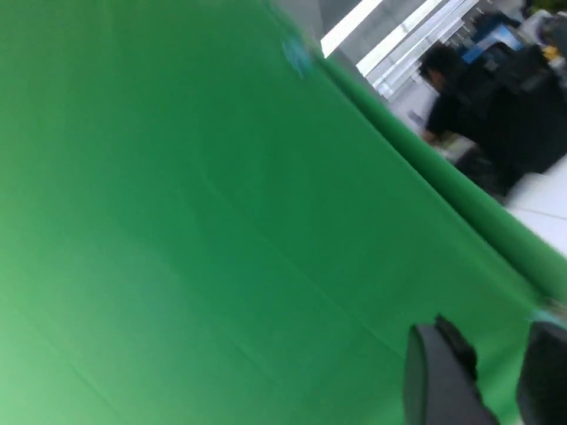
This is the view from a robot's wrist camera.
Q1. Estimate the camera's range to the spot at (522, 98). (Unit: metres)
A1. Depth: 2.027 m.

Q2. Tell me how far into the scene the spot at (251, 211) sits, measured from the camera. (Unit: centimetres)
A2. Somewhere near 68.8 cm.

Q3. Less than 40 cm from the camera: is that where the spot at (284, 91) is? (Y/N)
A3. N

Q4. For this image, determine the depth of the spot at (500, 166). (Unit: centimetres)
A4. 216.8 cm from the camera.

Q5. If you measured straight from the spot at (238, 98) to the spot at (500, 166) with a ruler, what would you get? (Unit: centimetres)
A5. That's roughly 176.2 cm.

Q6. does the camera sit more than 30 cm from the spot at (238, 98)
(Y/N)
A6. Y

